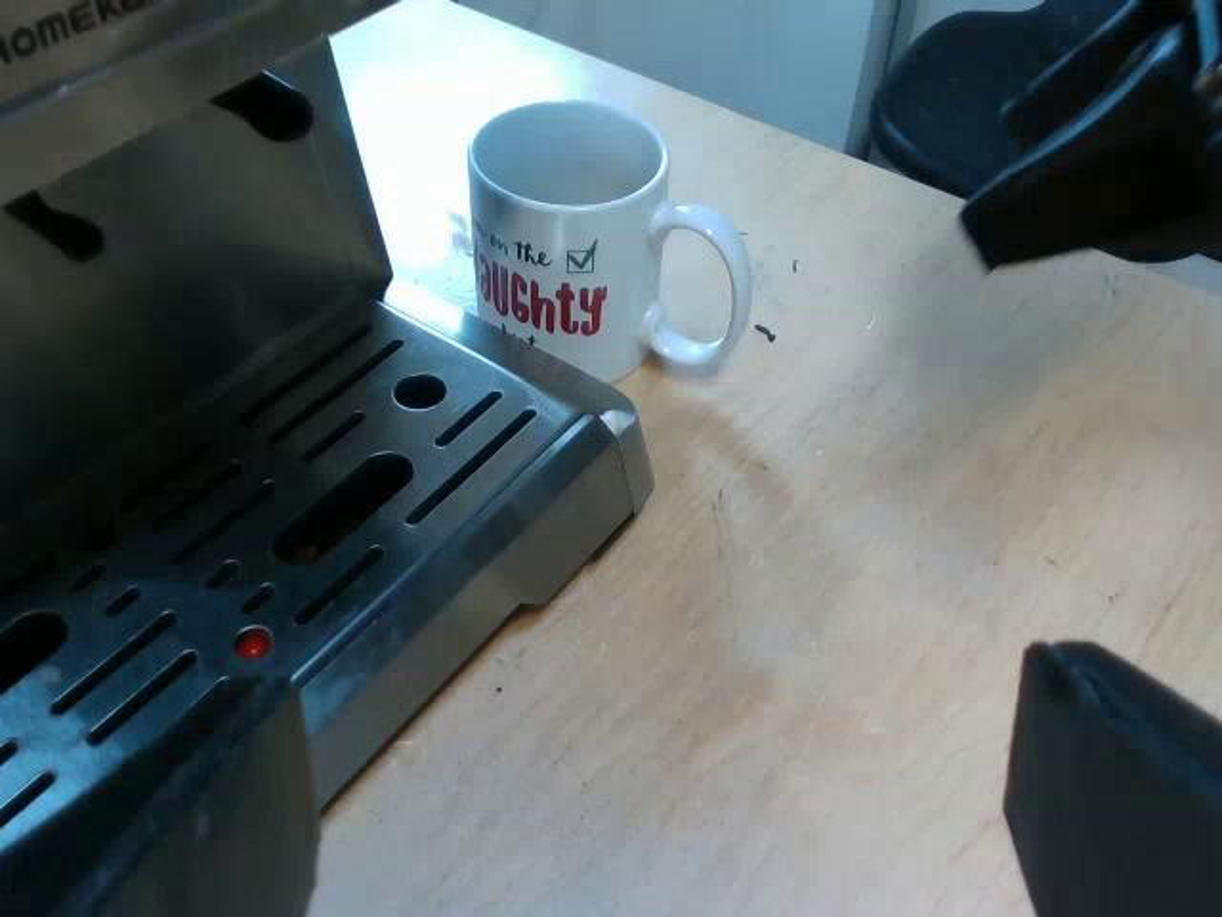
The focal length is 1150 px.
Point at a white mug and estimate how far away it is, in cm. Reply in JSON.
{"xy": [569, 234], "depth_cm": 44.0}
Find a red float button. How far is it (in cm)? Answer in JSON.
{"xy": [252, 644], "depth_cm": 34.0}
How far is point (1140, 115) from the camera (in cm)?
29.7
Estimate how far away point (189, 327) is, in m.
0.39
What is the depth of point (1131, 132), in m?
0.30
